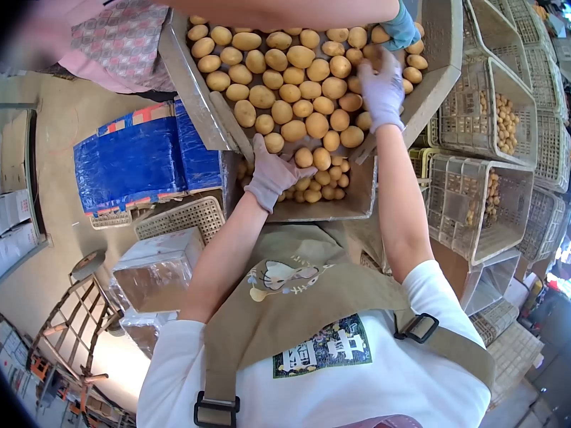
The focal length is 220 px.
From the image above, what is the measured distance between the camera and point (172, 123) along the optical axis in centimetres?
78.1

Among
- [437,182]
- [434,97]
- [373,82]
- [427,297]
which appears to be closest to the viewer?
[427,297]

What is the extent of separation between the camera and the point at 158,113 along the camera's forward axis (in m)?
0.752

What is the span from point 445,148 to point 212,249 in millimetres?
940

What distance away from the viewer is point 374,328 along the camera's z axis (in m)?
0.195

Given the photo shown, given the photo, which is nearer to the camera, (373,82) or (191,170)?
(373,82)

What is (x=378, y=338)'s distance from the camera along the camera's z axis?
18.4 cm

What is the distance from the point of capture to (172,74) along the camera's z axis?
10.87 inches

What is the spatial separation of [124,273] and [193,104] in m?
0.909

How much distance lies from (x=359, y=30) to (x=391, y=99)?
0.192 metres

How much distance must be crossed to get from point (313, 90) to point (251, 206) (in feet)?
0.860

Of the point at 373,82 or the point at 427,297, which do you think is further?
the point at 373,82

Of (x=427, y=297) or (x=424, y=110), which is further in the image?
(x=424, y=110)

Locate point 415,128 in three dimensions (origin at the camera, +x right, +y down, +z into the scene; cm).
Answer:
(24.7, -16.6, 34.8)

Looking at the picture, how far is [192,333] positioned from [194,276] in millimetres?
123

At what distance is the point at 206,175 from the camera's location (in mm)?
814

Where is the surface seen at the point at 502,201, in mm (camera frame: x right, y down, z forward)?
(1177, -73, 762)

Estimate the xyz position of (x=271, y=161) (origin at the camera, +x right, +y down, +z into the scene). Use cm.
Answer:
(-2.6, -9.7, 40.5)

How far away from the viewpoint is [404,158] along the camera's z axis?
0.293m

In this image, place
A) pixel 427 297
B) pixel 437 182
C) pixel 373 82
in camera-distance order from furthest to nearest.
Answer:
pixel 437 182
pixel 373 82
pixel 427 297

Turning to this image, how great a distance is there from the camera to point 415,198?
29.0 cm

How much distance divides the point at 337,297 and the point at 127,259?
898 mm

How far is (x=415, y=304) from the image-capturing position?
0.720ft
